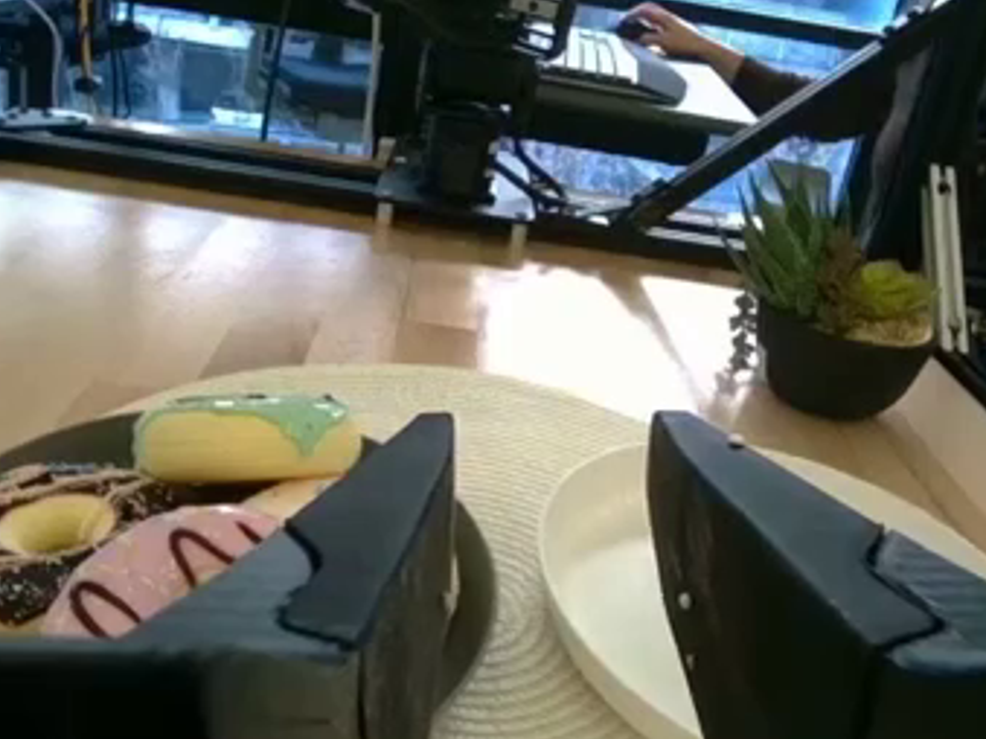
<question>Quick one: fingertip distance to the green donut?</question>
<answer>Approx. 237 millimeters.</answer>
